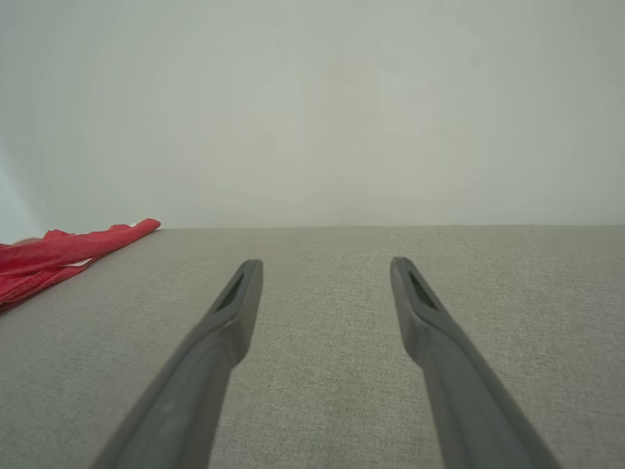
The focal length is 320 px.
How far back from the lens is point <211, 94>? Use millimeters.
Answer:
625 mm
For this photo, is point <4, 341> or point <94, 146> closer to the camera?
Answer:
Point <4, 341>
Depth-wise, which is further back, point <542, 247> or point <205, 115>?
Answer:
Point <205, 115>
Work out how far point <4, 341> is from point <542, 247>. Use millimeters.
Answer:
582 mm
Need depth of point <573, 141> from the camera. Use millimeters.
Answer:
437 mm
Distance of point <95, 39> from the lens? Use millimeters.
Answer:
669 mm
